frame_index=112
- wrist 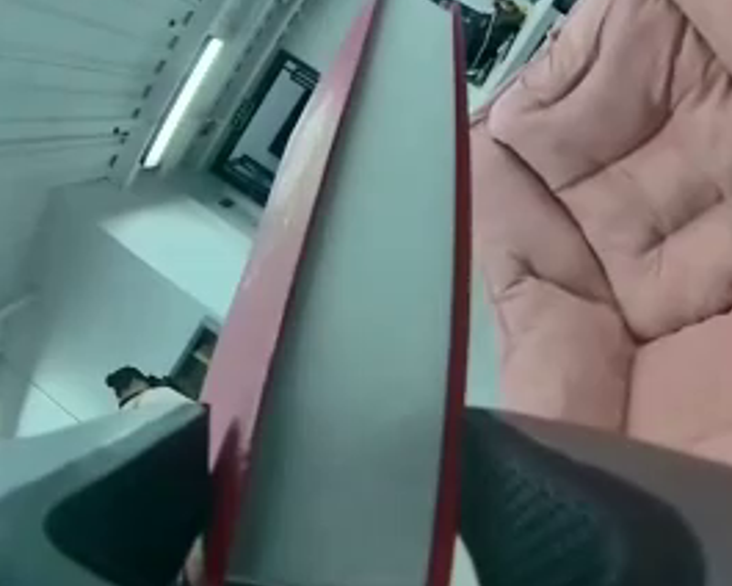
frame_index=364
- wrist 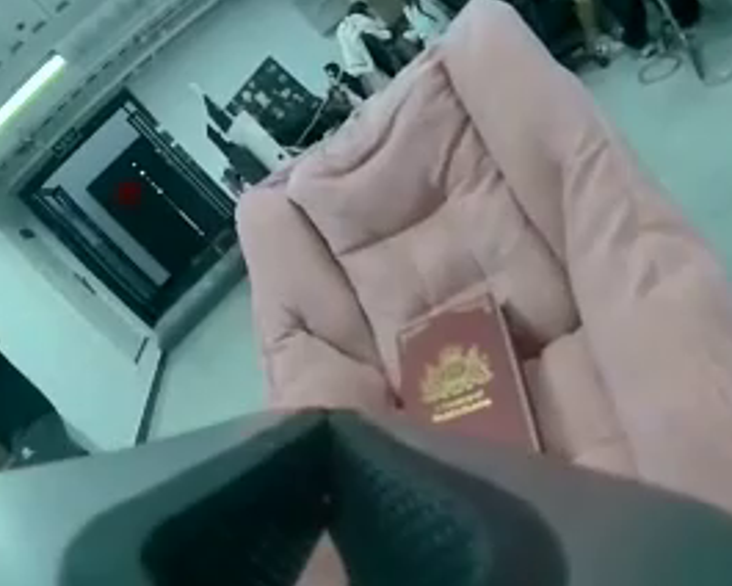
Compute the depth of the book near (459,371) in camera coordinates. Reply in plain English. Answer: Its depth is about 1.9 ft.
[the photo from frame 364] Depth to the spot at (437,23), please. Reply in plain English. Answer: About 7.9 ft from the camera.
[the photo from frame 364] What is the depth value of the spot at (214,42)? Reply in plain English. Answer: That's 11.6 ft.
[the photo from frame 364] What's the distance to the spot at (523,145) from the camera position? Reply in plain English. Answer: Roughly 1.7 ft.
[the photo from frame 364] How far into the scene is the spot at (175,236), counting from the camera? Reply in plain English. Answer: It's roughly 12.9 ft from the lens.
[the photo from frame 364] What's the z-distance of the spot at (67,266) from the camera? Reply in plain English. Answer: 12.3 ft from the camera.
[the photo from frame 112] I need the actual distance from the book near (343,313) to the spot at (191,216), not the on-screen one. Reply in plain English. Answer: Around 13.0 ft.
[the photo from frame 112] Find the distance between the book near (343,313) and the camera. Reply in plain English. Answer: Estimated at 0.3 ft.
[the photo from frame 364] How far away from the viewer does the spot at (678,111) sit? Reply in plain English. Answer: I'd say 4.5 ft.
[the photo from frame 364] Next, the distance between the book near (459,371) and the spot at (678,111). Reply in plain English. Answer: Straight line: 5.3 ft.
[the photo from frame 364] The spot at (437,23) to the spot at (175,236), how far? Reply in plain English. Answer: Close to 10.3 ft.
